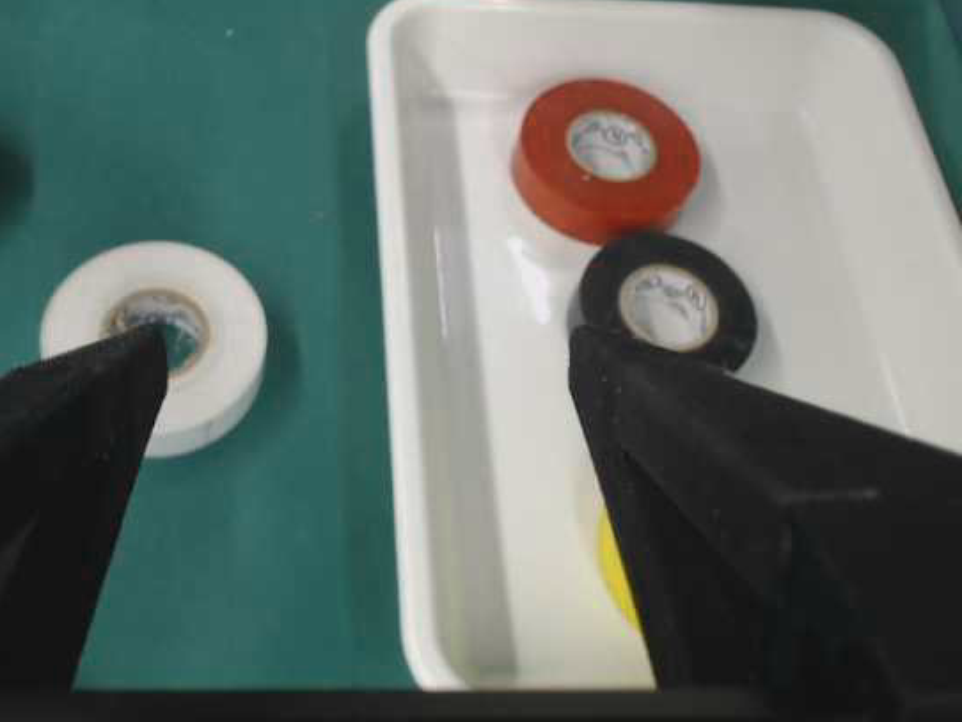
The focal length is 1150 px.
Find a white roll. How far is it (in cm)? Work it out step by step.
Pixel: (178, 286)
Edge pixels: (88, 262), (244, 413)
Size in the image = sqrt((244 - 88)^2 + (413 - 262)^2) = 217 px
Actual size: about 7.7 cm
Distance = focal length * actual size / size in the image = 1150 * 7.7 / 217 = 40.8 cm
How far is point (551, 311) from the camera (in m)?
0.44
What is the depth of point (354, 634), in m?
0.36
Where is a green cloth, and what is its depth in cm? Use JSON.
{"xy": [151, 31], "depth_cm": 48.7}
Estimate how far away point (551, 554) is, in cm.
38.4
